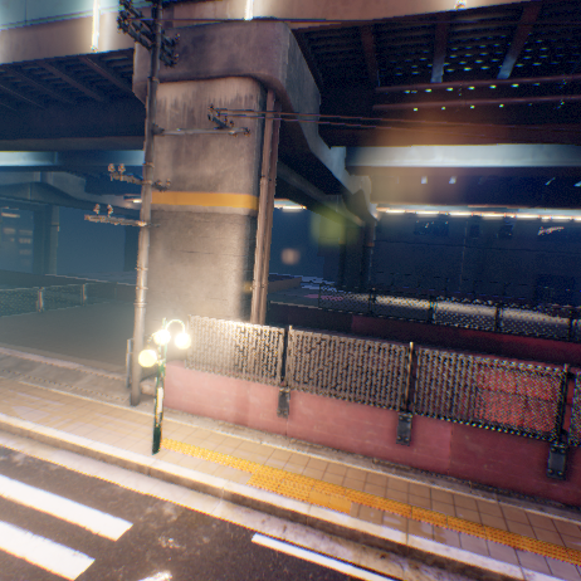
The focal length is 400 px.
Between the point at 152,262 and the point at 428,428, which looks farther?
the point at 152,262

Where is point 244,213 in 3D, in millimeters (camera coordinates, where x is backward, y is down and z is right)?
(-9972, -1959, -1177)

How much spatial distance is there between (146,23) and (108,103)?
337 inches

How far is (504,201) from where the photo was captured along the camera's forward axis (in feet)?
87.9

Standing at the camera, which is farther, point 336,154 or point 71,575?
point 336,154

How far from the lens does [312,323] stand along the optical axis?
19.2 m

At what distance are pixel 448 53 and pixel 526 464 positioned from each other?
1019 centimetres

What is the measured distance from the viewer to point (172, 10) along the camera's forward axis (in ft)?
35.3

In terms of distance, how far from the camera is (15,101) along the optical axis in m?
16.5

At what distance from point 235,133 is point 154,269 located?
452 centimetres

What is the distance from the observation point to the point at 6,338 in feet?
42.1

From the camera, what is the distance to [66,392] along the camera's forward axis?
944 centimetres

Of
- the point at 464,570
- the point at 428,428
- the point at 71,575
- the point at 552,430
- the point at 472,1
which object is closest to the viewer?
the point at 71,575

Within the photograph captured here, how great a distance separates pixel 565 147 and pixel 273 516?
56.4ft

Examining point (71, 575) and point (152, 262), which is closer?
point (71, 575)

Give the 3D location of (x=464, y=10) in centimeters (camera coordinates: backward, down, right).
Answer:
(-882, -615, 379)

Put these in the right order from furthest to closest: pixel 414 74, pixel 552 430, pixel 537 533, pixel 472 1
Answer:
pixel 414 74, pixel 472 1, pixel 552 430, pixel 537 533

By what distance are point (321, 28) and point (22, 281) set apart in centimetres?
2369

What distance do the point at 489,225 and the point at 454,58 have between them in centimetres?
4154

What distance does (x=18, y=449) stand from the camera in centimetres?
721

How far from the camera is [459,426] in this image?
7398mm

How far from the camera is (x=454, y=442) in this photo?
24.4 ft

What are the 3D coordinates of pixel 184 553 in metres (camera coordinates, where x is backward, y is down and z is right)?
(-5.30, 3.41, -1.40)
